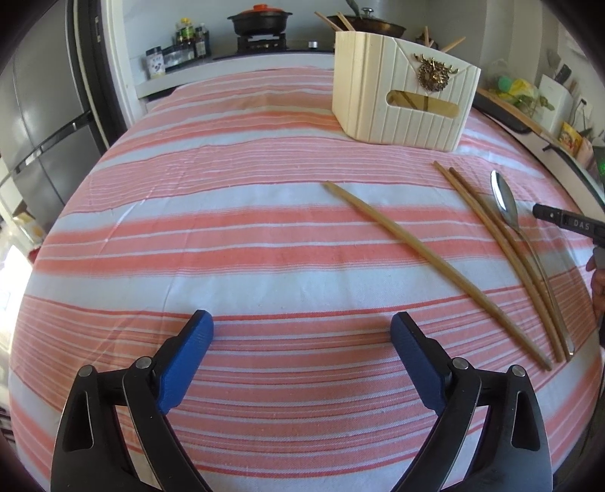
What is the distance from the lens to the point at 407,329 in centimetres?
8.8

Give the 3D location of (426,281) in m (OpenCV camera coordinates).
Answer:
(0.076, 0.019, 0.127)

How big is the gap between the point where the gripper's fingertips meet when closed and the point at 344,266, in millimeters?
36

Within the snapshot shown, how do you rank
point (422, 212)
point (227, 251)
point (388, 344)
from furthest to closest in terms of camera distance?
point (422, 212)
point (227, 251)
point (388, 344)

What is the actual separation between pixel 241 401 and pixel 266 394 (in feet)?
0.04

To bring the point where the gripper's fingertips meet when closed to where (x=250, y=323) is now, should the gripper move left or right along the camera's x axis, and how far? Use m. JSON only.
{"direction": "left", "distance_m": 0.025}

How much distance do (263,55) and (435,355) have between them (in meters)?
0.74

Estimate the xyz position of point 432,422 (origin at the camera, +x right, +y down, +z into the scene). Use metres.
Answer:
(0.064, 0.083, 0.077)

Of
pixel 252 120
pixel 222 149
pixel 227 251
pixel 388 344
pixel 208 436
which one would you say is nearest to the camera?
pixel 208 436

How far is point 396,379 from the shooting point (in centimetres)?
9.3

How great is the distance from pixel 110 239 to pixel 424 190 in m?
0.27

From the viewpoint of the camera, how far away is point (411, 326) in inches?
3.56

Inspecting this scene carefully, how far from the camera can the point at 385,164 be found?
20.0cm

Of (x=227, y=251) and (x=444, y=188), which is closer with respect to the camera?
(x=227, y=251)

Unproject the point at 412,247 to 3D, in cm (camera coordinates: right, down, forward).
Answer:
(7.4, -0.2, 14.2)

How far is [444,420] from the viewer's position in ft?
0.13

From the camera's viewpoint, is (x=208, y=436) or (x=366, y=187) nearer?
(x=208, y=436)

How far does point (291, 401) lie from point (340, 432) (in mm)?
27

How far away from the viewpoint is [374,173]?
19.1 cm

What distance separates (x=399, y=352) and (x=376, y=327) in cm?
2.0

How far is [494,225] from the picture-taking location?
15.6cm

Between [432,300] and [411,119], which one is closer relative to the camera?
[432,300]

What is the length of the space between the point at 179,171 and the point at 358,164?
0.557ft

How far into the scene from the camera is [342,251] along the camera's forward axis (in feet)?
0.46

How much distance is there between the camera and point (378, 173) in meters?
0.19

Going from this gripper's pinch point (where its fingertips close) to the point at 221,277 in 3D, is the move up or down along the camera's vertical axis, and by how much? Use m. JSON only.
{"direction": "up", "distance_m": 0.019}

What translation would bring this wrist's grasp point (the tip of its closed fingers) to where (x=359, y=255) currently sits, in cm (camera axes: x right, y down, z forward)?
(3.6, -3.2, 0.8)
